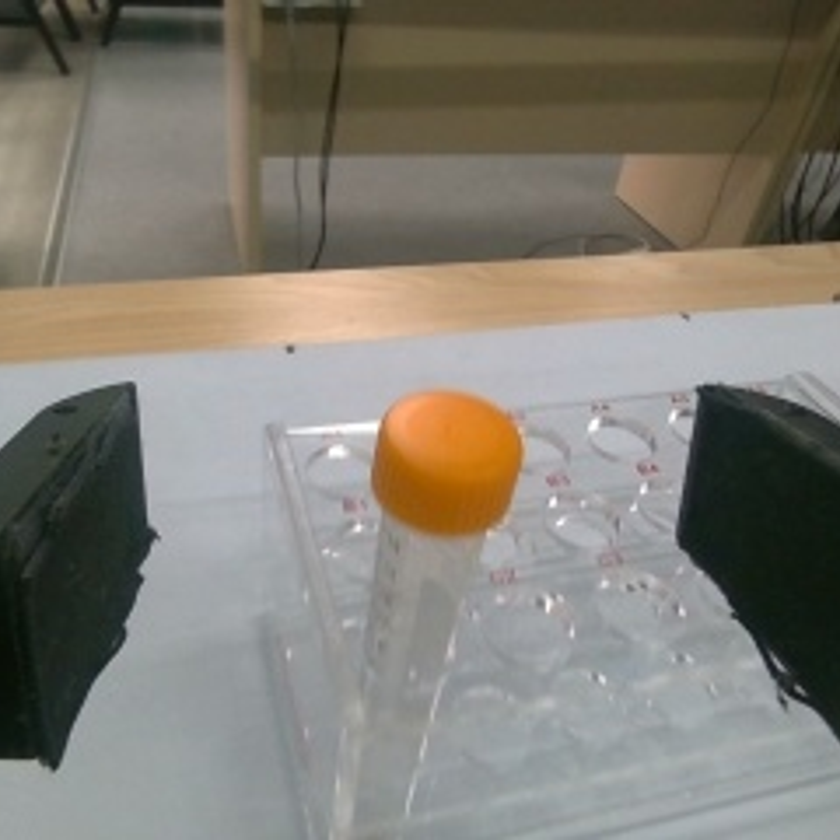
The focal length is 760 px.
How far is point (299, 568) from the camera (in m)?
0.153
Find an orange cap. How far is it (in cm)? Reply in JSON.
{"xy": [446, 463], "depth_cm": 10.3}
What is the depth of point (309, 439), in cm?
18.2
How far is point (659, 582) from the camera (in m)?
0.155
